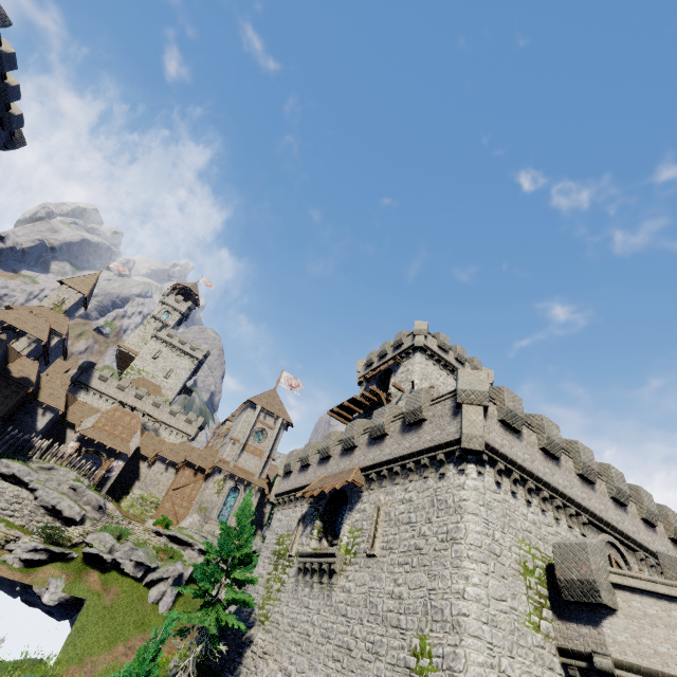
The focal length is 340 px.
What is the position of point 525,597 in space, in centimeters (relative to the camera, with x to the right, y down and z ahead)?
(675, 935, 1224)

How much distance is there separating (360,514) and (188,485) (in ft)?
95.4

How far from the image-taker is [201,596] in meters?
18.4

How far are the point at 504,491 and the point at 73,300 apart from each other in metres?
59.3

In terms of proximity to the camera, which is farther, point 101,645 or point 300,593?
point 101,645

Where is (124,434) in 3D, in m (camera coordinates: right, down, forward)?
(-25.77, 11.52, 40.72)

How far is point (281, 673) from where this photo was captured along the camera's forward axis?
16391mm

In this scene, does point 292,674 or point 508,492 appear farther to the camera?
point 292,674

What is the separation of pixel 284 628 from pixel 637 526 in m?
20.1

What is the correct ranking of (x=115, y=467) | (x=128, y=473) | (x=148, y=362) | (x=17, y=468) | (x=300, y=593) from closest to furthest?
(x=300, y=593) → (x=17, y=468) → (x=115, y=467) → (x=128, y=473) → (x=148, y=362)

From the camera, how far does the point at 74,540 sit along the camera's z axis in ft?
82.9

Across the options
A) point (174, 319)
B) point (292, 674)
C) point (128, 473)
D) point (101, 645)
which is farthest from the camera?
point (174, 319)

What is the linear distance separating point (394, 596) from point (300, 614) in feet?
23.7

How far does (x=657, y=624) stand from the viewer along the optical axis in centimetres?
1115

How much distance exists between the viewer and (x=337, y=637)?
14828 mm

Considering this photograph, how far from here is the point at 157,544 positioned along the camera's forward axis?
3234 cm

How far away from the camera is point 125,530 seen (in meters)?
26.8

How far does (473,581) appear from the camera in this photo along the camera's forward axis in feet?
37.8

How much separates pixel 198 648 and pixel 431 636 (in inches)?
511

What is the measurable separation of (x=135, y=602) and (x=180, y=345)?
52.0 meters

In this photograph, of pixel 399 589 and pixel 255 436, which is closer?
pixel 399 589

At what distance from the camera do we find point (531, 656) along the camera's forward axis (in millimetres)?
11211

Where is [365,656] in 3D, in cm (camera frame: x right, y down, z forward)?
(105, 1236, 1316)
